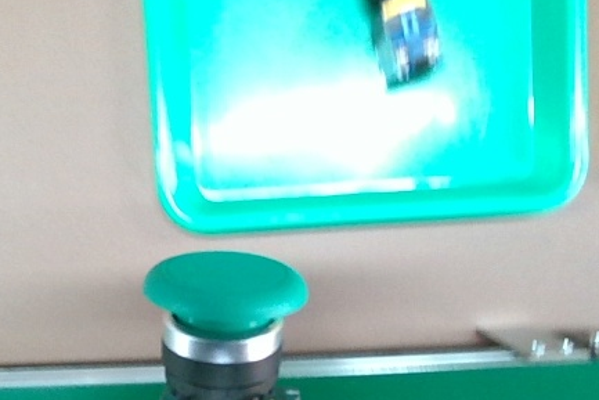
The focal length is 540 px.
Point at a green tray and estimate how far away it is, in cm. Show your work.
Location: (280, 129)
Endpoints: (150, 75), (585, 71)
Size in pixels = sqrt((585 - 150)^2 + (75 - 71)^2) = 435 px
True size ≈ 25.2 cm
Distance from the camera = focal length * true size / size in pixels = 540 * 25.2 / 435 = 31.3 cm
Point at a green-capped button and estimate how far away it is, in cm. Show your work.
Location: (222, 292)
Endpoints: (145, 294), (306, 294)
Size in pixels = 306 - 145 = 161 px
True size ≈ 3.8 cm
Distance from the camera = focal length * true size / size in pixels = 540 * 3.8 / 161 = 12.7 cm
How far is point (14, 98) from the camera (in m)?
0.345
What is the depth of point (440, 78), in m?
0.329
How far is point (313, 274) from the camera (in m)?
0.346
